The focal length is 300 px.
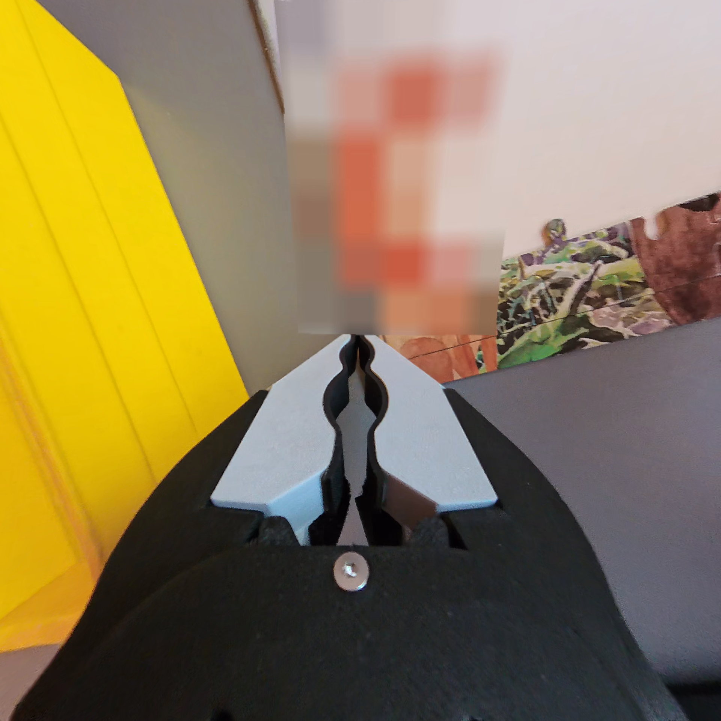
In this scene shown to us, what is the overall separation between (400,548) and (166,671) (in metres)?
0.04

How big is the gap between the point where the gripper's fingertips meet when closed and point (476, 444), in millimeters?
89

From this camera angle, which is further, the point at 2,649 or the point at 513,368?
the point at 2,649

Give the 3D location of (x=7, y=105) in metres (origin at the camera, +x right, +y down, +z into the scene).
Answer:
(-0.116, -0.084, 0.100)

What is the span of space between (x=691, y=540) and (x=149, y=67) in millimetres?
362

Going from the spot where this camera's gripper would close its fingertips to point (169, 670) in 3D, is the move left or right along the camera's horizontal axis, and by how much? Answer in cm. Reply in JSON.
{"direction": "left", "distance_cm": 2.5}

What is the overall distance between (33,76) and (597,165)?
226mm

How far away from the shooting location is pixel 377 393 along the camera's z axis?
10.0cm

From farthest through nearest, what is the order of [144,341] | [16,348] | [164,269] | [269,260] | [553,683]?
[269,260] → [164,269] → [144,341] → [16,348] → [553,683]

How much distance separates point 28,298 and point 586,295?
199 millimetres

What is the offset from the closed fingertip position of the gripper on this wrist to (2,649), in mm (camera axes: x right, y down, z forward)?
(-199, 175, 16)

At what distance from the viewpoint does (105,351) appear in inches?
3.94

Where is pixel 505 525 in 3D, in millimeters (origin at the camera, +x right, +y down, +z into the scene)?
(29, 33, 60)

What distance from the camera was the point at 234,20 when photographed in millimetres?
155

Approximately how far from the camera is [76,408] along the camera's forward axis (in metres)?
0.09

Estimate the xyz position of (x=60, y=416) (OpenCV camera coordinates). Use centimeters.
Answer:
(-8.0, 1.5, 8.1)

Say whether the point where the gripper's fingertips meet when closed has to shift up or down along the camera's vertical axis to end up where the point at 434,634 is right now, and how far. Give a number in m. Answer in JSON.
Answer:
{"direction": "down", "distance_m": 0.054}

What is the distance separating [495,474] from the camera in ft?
0.23

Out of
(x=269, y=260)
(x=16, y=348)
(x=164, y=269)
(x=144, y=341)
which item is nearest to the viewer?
(x=16, y=348)

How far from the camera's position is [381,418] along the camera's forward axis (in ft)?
0.28

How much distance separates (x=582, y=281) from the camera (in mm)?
134

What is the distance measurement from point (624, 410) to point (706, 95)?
127 millimetres

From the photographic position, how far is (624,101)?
0.404ft

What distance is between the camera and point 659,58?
119 mm

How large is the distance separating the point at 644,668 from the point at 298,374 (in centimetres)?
9.4

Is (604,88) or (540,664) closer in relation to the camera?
(540,664)

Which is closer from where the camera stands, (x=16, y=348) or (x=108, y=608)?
(x=108, y=608)
